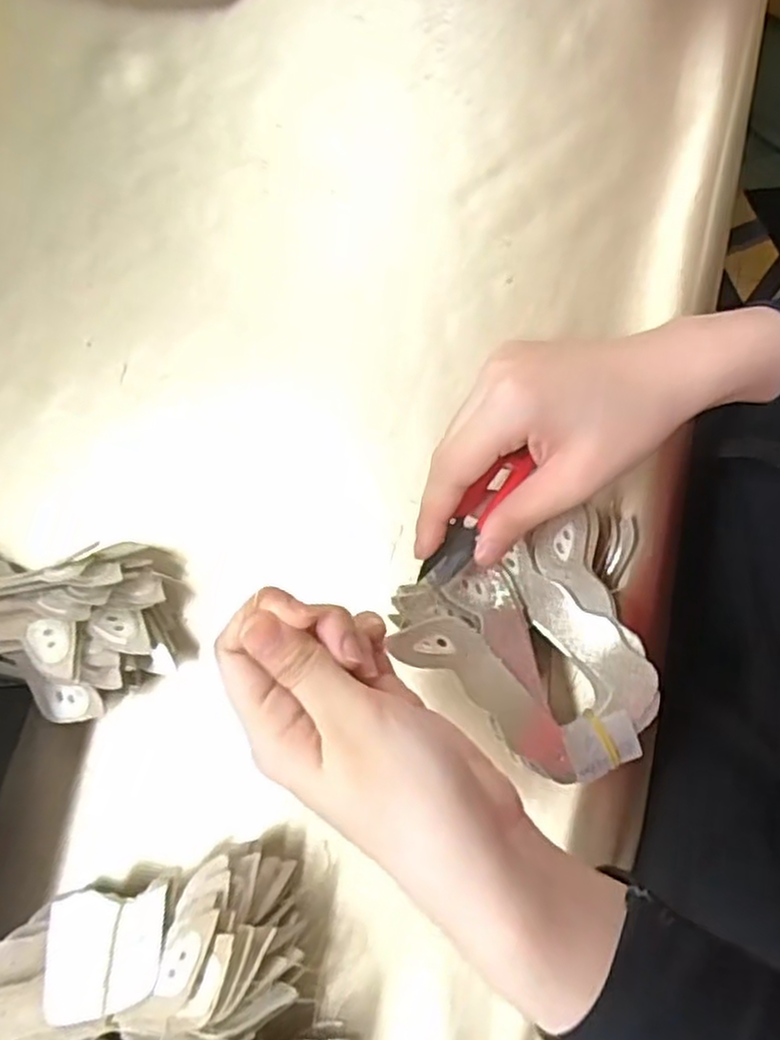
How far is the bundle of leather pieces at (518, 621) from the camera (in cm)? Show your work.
Opposite edges: (587, 504), (587, 784)
Physical size ≈ 13.4 cm
Apparent size = 784 - 504 = 280 px
Focal length ≈ 750 px
Depth = focal length * physical size / apparent size = 750 * 13.4 / 280 = 35.9 cm
